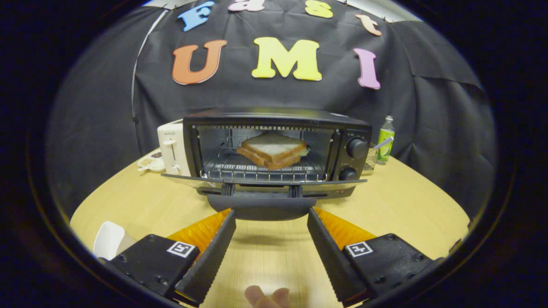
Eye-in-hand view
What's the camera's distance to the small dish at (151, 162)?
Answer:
approximately 0.404m
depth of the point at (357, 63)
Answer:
approximately 0.603m
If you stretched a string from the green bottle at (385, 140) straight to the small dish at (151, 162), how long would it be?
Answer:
approximately 0.833m
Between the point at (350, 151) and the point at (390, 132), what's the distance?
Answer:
approximately 0.396m
